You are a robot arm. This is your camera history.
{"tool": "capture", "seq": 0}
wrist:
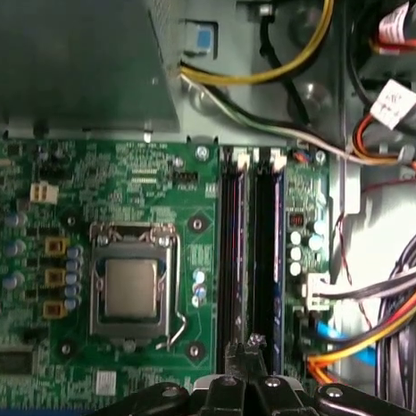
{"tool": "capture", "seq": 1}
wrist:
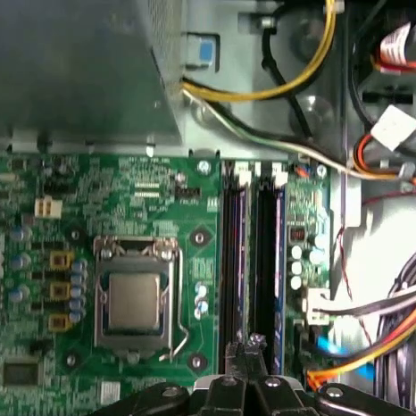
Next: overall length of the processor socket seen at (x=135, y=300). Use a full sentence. At its longest, the processor socket seen at (x=135, y=300) measures roughly 67 millimeters.
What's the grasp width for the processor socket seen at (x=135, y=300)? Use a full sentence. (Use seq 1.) The real-world width of the processor socket seen at (x=135, y=300) is close to 46 millimeters.
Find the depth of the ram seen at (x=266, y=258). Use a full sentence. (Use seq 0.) From the lens, the ram seen at (x=266, y=258) is about 205 millimeters away.
